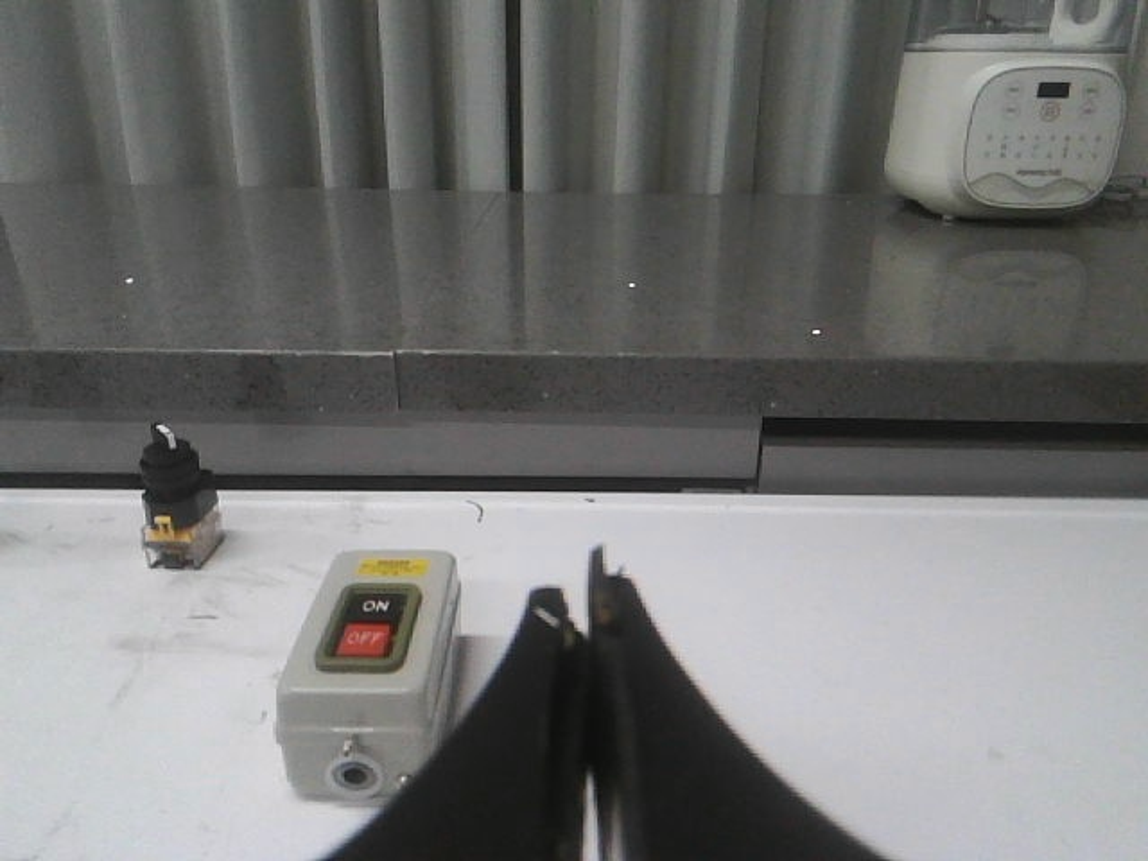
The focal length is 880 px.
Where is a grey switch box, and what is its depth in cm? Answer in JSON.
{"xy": [370, 669], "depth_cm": 32.4}
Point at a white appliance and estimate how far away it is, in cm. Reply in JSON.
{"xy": [1014, 108], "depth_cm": 81.8}
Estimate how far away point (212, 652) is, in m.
0.413
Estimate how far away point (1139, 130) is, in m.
1.023
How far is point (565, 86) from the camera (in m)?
1.064
